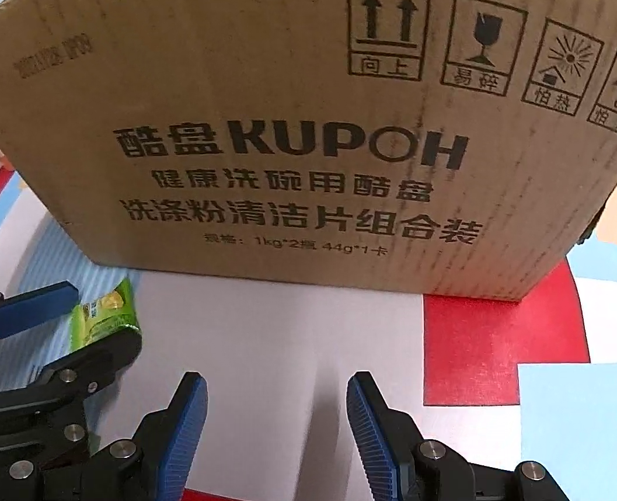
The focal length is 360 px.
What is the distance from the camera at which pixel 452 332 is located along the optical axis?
5.90 inches

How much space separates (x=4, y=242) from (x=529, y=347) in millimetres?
343

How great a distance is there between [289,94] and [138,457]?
94mm

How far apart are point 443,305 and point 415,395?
4.4cm

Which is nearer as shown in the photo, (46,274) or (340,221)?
(340,221)

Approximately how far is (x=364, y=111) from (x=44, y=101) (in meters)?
0.094

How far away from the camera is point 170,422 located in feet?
0.275

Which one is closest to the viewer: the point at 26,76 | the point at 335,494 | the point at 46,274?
the point at 26,76

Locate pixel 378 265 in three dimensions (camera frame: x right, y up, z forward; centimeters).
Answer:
(2.8, -0.6, 14.2)

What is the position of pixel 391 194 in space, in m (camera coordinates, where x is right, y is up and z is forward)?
(0.025, 0.017, 0.106)

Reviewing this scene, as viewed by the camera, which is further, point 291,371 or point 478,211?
point 291,371

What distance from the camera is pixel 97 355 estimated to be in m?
0.119

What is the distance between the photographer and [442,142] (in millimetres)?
86

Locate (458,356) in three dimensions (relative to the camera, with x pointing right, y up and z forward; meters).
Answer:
(0.067, -0.045, 0.143)

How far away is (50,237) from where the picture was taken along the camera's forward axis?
19.8 centimetres

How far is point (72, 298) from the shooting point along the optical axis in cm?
15.6

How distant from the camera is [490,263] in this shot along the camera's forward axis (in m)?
0.128

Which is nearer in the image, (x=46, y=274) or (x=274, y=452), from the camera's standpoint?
(x=274, y=452)

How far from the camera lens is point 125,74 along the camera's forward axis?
7.7cm

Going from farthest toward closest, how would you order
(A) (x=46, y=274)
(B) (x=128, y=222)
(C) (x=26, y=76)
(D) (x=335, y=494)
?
(A) (x=46, y=274)
(B) (x=128, y=222)
(D) (x=335, y=494)
(C) (x=26, y=76)

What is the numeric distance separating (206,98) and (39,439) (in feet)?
0.357

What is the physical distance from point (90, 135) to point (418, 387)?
6.05 inches

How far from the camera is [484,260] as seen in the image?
0.127 m
